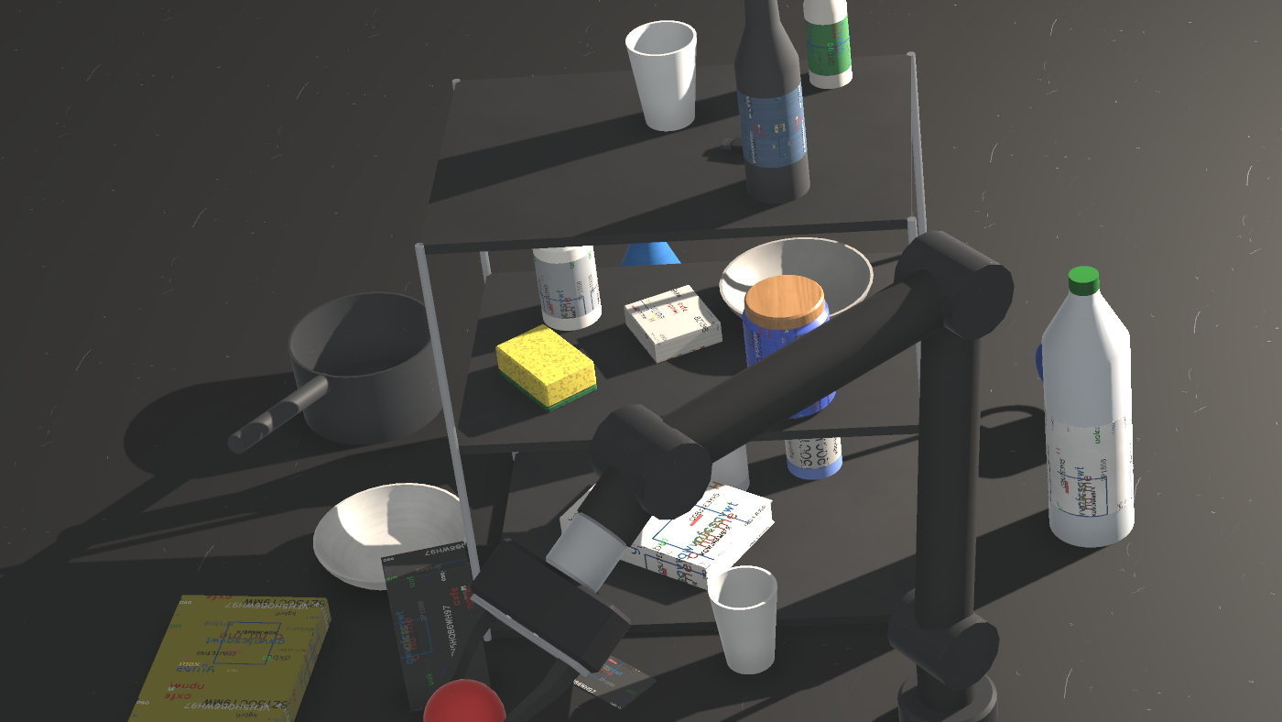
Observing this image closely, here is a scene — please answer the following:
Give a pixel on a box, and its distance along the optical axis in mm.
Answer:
[430, 616], 3146 mm

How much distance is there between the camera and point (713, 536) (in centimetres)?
332.5

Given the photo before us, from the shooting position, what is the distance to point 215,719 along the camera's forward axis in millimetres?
3186

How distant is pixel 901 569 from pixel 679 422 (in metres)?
0.634

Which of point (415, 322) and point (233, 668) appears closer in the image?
point (233, 668)

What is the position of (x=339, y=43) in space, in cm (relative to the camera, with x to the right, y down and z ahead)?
(-41.3, -43.4, 437.1)

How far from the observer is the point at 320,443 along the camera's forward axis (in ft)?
11.831

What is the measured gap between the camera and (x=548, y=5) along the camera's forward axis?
439.7 cm

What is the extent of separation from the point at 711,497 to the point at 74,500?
73.2cm

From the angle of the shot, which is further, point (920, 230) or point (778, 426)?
point (920, 230)

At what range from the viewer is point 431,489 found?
3.447 metres

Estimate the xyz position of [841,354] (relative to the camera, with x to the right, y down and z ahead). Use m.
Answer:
(0.175, -0.006, 2.778)

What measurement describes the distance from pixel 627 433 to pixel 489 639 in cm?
62.7

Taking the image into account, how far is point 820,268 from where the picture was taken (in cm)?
331.5

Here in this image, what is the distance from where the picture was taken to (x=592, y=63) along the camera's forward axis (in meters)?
4.250

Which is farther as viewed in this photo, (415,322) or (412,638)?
(415,322)

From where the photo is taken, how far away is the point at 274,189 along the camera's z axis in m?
4.072

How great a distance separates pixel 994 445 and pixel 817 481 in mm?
202
